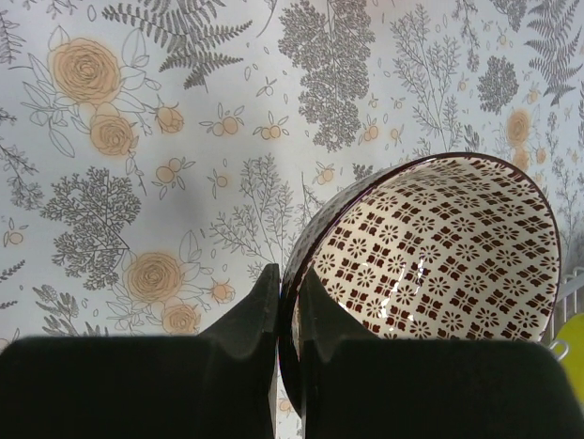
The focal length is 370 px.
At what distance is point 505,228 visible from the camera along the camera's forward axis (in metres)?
0.151

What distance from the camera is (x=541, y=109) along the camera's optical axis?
1.394 feet

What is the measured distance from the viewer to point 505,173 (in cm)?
12.5

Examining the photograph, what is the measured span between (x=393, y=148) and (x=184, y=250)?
0.687ft

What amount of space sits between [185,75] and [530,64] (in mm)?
374

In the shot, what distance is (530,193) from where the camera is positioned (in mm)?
131

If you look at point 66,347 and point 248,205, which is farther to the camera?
point 248,205

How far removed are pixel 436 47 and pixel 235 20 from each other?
0.195 m

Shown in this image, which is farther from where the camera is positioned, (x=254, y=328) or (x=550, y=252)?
(x=550, y=252)

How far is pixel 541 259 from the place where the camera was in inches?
5.72

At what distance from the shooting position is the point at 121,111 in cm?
24.9

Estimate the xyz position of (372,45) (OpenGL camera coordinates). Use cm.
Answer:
(6.9, 15.0, -31.8)

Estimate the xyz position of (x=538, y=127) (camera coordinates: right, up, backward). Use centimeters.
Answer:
(28.9, 10.8, -42.8)

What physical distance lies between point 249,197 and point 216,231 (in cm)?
3.7

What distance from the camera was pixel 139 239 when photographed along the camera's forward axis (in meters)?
0.267

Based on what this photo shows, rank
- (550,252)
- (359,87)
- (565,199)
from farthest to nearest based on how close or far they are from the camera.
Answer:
(565,199) > (359,87) > (550,252)

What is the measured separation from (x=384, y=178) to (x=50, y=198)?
226 millimetres

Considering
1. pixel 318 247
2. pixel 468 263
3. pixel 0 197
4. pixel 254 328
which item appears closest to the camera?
pixel 254 328

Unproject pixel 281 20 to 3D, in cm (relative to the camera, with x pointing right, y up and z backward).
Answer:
(-0.8, 15.2, -28.2)

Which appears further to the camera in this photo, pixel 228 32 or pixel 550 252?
pixel 228 32

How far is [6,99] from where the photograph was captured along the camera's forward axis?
222mm

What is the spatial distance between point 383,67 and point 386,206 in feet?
0.691

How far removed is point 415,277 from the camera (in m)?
0.181
